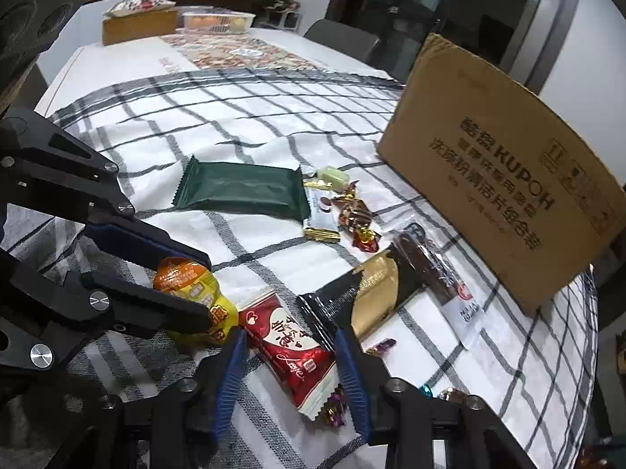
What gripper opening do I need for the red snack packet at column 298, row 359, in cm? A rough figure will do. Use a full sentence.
Width-wise, the red snack packet at column 298, row 359 comes in at 2 centimetres.
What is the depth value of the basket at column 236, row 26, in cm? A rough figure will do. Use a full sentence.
The depth of the basket at column 236, row 26 is 65 centimetres.
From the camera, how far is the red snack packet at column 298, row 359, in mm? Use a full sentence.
The estimated depth of the red snack packet at column 298, row 359 from the camera is 110 millimetres.
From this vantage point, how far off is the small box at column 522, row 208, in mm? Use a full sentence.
In this image, the depth of the small box at column 522, row 208 is roughly 161 millimetres.
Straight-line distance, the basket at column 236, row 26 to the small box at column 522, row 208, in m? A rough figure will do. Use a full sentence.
Measured point to point, the basket at column 236, row 26 and the small box at column 522, row 208 are 0.96 metres apart.
